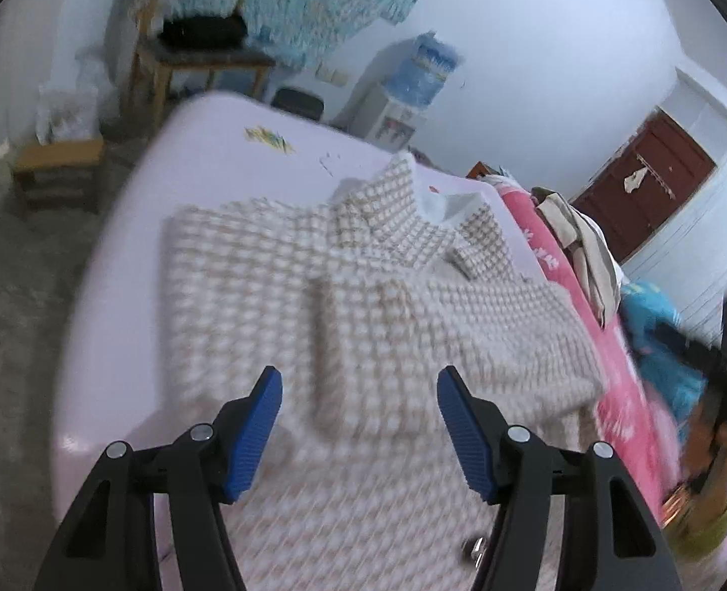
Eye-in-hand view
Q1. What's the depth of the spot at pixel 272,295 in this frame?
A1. 0.185m

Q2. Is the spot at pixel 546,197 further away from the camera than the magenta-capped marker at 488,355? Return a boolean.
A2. Not visible

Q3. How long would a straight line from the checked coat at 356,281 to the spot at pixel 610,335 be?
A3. 0.682m

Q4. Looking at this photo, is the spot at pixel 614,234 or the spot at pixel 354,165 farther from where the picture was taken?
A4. The spot at pixel 614,234

